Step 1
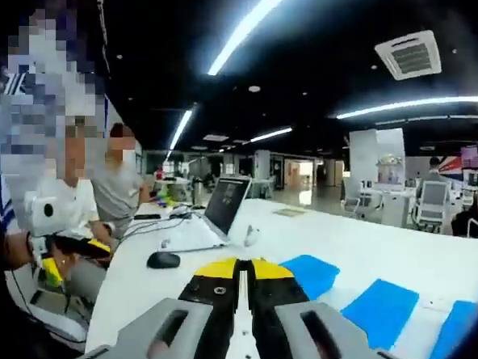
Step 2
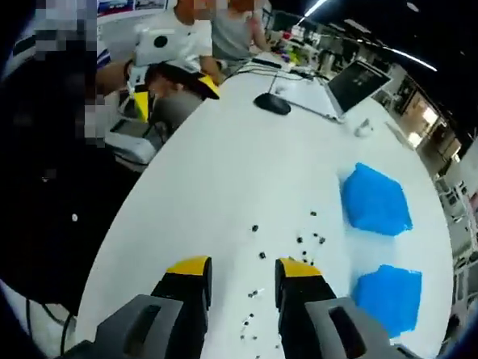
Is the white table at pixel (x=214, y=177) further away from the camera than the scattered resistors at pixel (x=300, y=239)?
yes
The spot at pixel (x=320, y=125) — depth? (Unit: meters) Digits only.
0.43
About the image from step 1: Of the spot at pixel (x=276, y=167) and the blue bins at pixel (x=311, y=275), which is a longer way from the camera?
spot at pixel (x=276, y=167)
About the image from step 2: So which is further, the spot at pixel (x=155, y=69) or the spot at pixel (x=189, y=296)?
spot at pixel (x=155, y=69)
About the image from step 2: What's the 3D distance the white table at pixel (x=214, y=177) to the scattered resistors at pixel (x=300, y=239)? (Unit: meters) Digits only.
0.16
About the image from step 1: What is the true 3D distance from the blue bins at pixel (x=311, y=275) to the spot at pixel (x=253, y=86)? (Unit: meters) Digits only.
3.17
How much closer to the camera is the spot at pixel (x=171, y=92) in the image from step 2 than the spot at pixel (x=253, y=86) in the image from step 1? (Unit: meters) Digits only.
2.56
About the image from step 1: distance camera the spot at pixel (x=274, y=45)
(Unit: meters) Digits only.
1.66
